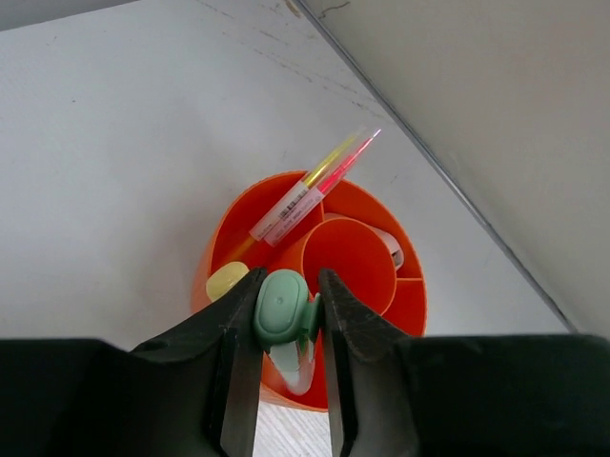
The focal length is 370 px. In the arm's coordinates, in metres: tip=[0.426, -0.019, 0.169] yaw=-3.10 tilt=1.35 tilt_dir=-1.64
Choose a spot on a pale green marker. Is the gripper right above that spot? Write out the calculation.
Pale green marker: pixel (287, 321)
Where the gripper would land: (208, 335)
Error right in the image ≈ -0.013 m (measured parallel to the ground, though from here the point appears right of the landing spot)
Error up in the image ≈ -0.025 m (measured parallel to the ground, though from here the point appears above the landing spot)
Image right, in the arm's axes = (cos(yaw), sin(yaw)) = (cos(-3.10), sin(-3.10)) = (-0.999, -0.042)
Image up, in the arm's axes = (-sin(yaw), cos(yaw)) = (0.042, -0.999)
Move = error right × image right + error up × image up = -0.013 × (-0.999, -0.042) + (-0.025) × (0.042, -0.999) = (0.012, 0.026) m
Target = tip + move = (0.426, -0.019) + (0.012, 0.026) = (0.438, 0.007) m
Distance to move = √(0.012² + 0.026²) = 0.029 m
Lined up (within 0.02 m)? 0.029 ≥ 0.02, so no
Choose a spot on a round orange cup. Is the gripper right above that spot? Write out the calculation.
Round orange cup: pixel (341, 245)
Where the gripper would land: (208, 335)
Error right in the image ≈ 0.059 m
Error up in the image ≈ 0.046 m
Image right, in the arm's axes = (cos(yaw), sin(yaw)) = (cos(-3.10), sin(-3.10)) = (-0.999, -0.042)
Image up, in the arm's axes = (-sin(yaw), cos(yaw)) = (0.042, -0.999)
Move = error right × image right + error up × image up = 0.059 × (-0.999, -0.042) + 0.046 × (0.042, -0.999) = (-0.057, -0.048) m
Target = tip + move = (0.426, -0.019) + (-0.057, -0.048) = (0.369, -0.067) m
Distance to move = √((-0.057)² + (-0.048)²) = 0.075 m
Lined up (within 0.02 m)? 0.075 ≥ 0.02, so no
